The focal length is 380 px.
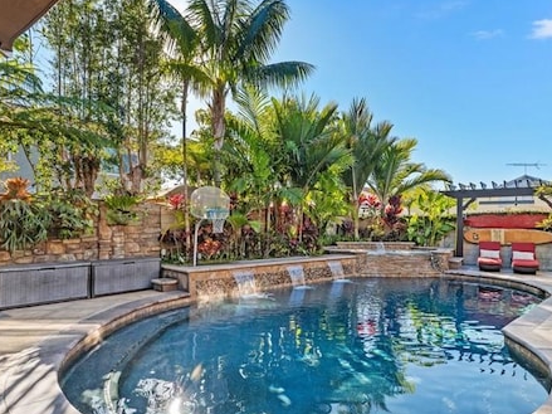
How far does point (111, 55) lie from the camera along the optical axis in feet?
37.8

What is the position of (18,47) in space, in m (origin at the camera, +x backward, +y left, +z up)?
(-8.35, 5.08, 3.15)

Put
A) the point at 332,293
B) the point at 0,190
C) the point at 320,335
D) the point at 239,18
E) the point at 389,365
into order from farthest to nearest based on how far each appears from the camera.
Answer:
the point at 0,190 > the point at 239,18 > the point at 332,293 > the point at 320,335 > the point at 389,365

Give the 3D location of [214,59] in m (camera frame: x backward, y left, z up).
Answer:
(-11.33, 1.69, 4.14)

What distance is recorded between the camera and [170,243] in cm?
1104

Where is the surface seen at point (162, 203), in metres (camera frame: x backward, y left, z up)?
(-11.62, 3.26, 0.08)

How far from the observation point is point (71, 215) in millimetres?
8463

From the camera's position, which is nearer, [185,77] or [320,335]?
[320,335]

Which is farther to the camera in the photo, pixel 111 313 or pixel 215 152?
pixel 215 152

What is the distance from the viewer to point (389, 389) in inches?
154

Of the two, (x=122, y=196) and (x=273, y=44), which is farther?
(x=273, y=44)

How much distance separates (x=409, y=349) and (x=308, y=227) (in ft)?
30.2

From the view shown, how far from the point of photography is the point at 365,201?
16.5m

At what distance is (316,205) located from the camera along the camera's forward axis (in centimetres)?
1457

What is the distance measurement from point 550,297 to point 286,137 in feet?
28.7

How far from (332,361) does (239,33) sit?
9809 millimetres

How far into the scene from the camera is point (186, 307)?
8040 millimetres

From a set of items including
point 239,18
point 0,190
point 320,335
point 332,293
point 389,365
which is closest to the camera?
point 389,365

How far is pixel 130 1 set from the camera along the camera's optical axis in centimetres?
1165

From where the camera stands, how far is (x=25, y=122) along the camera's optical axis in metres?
8.11

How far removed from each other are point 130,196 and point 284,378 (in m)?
6.96

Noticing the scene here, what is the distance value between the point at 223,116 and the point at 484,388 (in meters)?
9.86

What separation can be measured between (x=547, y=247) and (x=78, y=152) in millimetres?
15440
